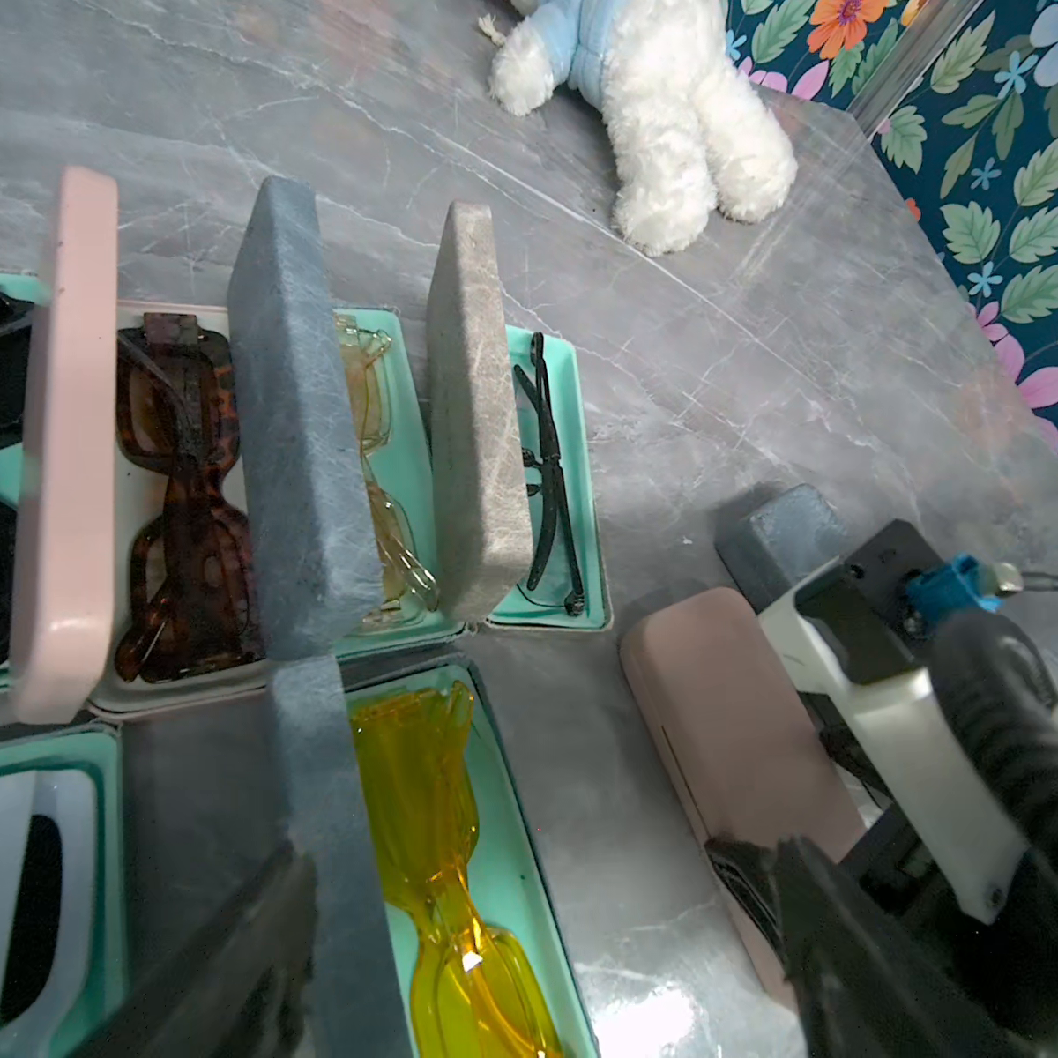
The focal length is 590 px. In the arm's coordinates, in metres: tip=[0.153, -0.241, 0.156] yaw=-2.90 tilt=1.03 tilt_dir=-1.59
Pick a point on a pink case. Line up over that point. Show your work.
Pink case: at (65, 531)
Going straight down, the gripper lands at: (407, 878)
Offset right in the picture: about -0.107 m
Offset up in the picture: about 0.072 m
Picture right, in the arm's axes = (cos(yaw), sin(yaw)) = (cos(-2.90), sin(-2.90)) = (-0.971, -0.239)
Picture up, in the arm's axes = (-sin(yaw), cos(yaw)) = (0.239, -0.971)
Move = offset right * picture right + offset up * picture up = -0.107 * (-0.971, -0.239) + 0.072 * (0.239, -0.971) = (0.121, -0.044) m
New position = tip + move = (0.153, -0.241) + (0.121, -0.044) = (0.274, -0.285) m
Length of the move = sqrt(0.121^2 + (-0.044)^2) = 0.129 m
Already lined up (within 0.02 m)? 0.129 >= 0.02, so no
